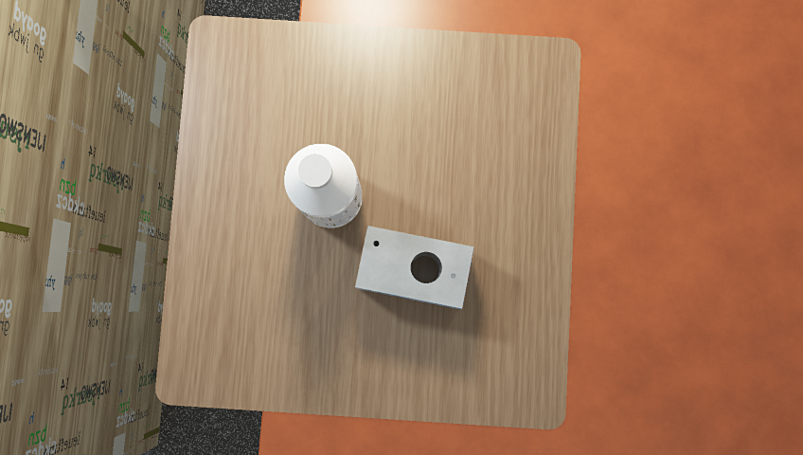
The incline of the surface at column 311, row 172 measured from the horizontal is 0°.
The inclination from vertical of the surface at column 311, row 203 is 33°.
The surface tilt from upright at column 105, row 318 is 0°.
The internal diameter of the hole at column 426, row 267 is 3.2 cm.
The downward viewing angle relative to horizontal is 84°.
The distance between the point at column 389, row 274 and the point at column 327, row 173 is 14.5 cm.
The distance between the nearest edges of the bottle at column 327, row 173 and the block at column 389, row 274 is 2.3 cm.
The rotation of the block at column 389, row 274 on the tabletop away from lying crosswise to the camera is 11°.
